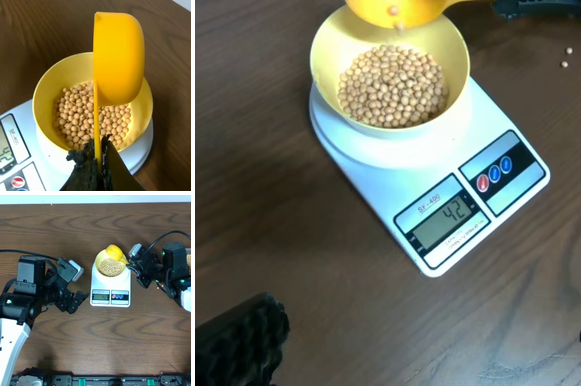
Does the camera see the spot at pixel <369, 129> from a shorter distance than the scale at <435, 204>?
=> yes
Estimate depth: the spot at pixel <465, 279>.
=> 294 millimeters
Please identify which of the spot at pixel <547, 254> and the spot at pixel <259, 94> is nearest the camera.
=> the spot at pixel <547, 254>
Camera-to-spot at pixel <406, 19> range?
=> 232 millimeters
How far does the spot at pixel <390, 237> lie from the point of view of this shot?
=> 306 millimeters
Estimate the camera's range to the spot at pixel <508, 66>.
=> 358 millimeters
